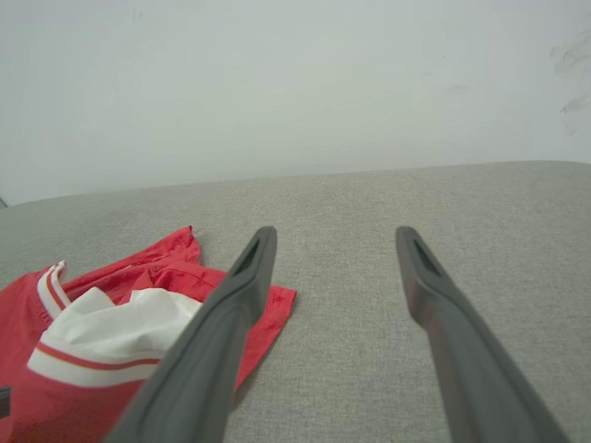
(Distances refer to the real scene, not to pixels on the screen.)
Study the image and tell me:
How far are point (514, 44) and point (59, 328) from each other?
0.643m

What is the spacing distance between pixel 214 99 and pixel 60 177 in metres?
0.501

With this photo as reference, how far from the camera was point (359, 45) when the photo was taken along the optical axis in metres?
0.486

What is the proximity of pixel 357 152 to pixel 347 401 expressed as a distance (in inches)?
19.35

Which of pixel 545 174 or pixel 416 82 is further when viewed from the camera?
pixel 416 82

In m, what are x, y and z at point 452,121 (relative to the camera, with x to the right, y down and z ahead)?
(0.291, -0.187, 0.521)

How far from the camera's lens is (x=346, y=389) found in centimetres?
19.3

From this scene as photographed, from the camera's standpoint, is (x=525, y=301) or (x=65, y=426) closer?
(x=65, y=426)

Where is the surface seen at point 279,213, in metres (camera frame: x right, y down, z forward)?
(-0.018, -0.010, 0.371)

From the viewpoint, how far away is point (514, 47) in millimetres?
432

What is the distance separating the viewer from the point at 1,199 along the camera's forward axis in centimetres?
90.9

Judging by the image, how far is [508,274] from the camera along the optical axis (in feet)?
0.758

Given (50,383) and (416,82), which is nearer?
(50,383)

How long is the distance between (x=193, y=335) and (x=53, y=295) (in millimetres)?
244

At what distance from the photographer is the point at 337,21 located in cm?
47.4

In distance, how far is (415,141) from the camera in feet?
1.829

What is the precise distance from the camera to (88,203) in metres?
0.533
